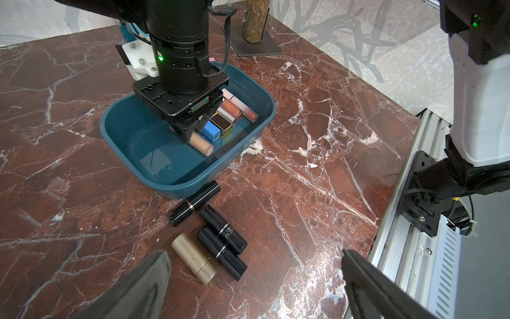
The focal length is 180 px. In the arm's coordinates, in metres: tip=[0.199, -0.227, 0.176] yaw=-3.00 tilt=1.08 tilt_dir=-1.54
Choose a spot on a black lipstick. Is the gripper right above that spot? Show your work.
Black lipstick: at (194, 203)
Going straight down, the gripper lands at: (226, 276)
Gap right in the picture ≈ -0.053 m
Gap up in the picture ≈ 0.081 m
Picture right, in the arm's axes = (cos(yaw), sin(yaw)) = (cos(-3.00), sin(-3.00)) = (-0.990, -0.141)
Picture up, in the arm's axes = (-sin(yaw), cos(yaw)) = (0.141, -0.990)
Move = gap right * picture right + gap up * picture up = -0.053 * (-0.990, -0.141) + 0.081 * (0.141, -0.990) = (0.064, -0.073) m
Target = tip + move = (0.199, -0.227) + (0.064, -0.073) = (0.263, -0.300) m
Distance to move = sqrt(0.064^2 + (-0.073)^2) = 0.097 m
Lined up (within 0.02 m)? 0.097 >= 0.02, so no
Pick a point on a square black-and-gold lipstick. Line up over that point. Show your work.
Square black-and-gold lipstick: at (222, 125)
Going straight down, the gripper lands at: (226, 276)
Gap right in the picture ≈ -0.028 m
Gap up in the picture ≈ 0.217 m
Picture right, in the arm's axes = (cos(yaw), sin(yaw)) = (cos(-3.00), sin(-3.00)) = (-0.990, -0.141)
Picture up, in the arm's axes = (-sin(yaw), cos(yaw)) = (0.141, -0.990)
Move = gap right * picture right + gap up * picture up = -0.028 * (-0.990, -0.141) + 0.217 * (0.141, -0.990) = (0.058, -0.211) m
Target = tip + move = (0.199, -0.227) + (0.058, -0.211) = (0.257, -0.438) m
Distance to move = sqrt(0.058^2 + (-0.211)^2) = 0.219 m
Lined up to begin with (within 0.02 m)? 0.219 >= 0.02, so no
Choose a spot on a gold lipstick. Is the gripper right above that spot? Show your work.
Gold lipstick: at (193, 258)
Going straight down, the gripper lands at: (226, 276)
Gap right in the picture ≈ -0.043 m
Gap up in the picture ≈ 0.016 m
Picture right, in the arm's axes = (cos(yaw), sin(yaw)) = (cos(-3.00), sin(-3.00)) = (-0.990, -0.141)
Picture up, in the arm's axes = (-sin(yaw), cos(yaw)) = (0.141, -0.990)
Move = gap right * picture right + gap up * picture up = -0.043 * (-0.990, -0.141) + 0.016 * (0.141, -0.990) = (0.045, -0.010) m
Target = tip + move = (0.199, -0.227) + (0.045, -0.010) = (0.244, -0.237) m
Distance to move = sqrt(0.045^2 + (-0.010)^2) = 0.046 m
Lined up (within 0.02 m)? 0.046 >= 0.02, so no
